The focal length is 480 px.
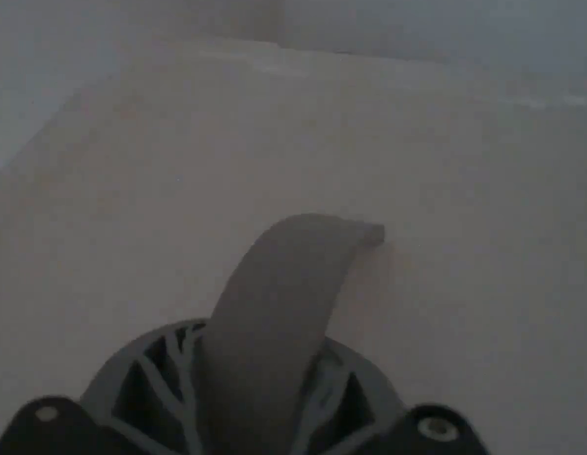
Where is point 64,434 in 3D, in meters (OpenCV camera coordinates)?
(-0.036, 0.034, 0.073)

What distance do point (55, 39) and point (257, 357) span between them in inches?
17.86

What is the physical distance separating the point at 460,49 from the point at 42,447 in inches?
16.60

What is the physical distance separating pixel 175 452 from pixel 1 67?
52.5 cm

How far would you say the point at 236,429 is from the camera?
0.100 m

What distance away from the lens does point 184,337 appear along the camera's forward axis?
0.377ft

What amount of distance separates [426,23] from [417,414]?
1.228ft

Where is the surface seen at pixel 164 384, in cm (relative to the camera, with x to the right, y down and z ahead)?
(-2.5, 3.2, 9.4)

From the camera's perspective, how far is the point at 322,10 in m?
0.391

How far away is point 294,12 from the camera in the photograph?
39.4cm

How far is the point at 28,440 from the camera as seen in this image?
0.071 metres

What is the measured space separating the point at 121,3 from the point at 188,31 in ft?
0.222

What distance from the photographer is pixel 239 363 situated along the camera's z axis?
105 millimetres

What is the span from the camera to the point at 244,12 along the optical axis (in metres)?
0.398

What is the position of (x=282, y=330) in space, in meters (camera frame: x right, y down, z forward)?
(-0.002, 0.023, 0.106)

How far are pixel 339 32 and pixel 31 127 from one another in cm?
37.0

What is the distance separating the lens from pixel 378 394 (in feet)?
0.310

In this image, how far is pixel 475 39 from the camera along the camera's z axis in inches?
15.51
